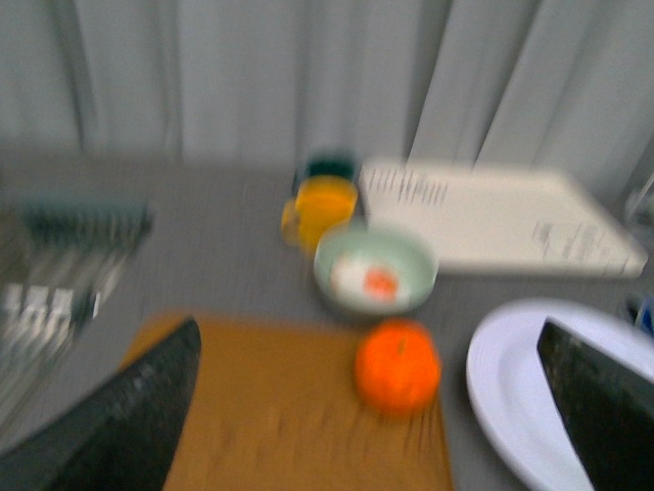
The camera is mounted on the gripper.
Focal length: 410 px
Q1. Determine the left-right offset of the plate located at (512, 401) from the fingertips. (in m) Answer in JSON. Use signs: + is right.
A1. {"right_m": 0.169}

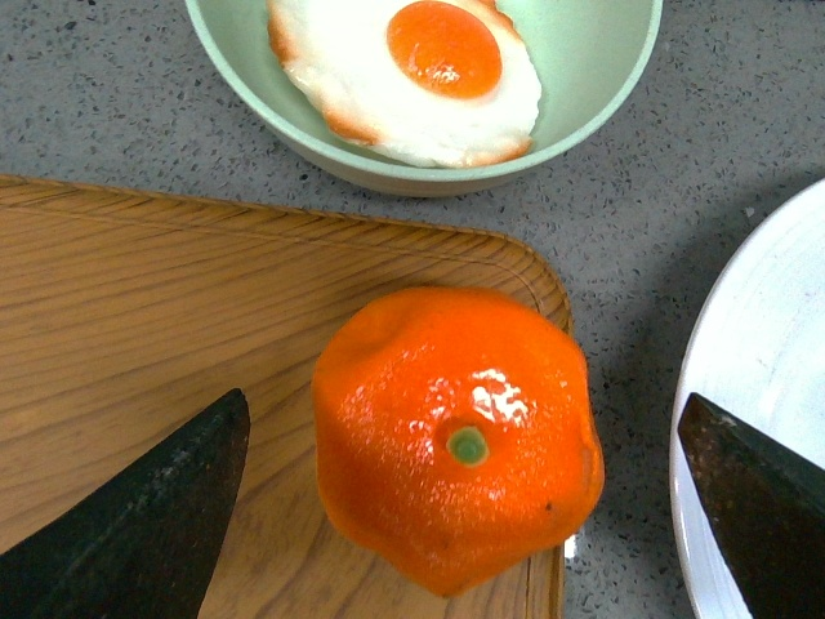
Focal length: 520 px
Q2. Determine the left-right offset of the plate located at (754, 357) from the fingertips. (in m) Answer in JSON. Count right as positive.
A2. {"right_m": 0.096}

